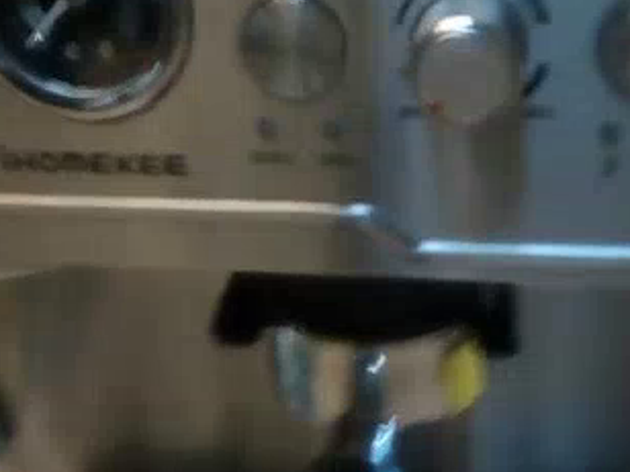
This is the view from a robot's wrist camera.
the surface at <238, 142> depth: 237 millimetres
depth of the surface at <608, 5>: 212 millimetres
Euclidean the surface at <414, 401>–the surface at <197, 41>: 112 millimetres
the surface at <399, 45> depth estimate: 221 millimetres
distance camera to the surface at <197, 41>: 228 millimetres
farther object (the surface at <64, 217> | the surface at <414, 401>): The surface at <414, 401>
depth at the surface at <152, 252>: 254 millimetres
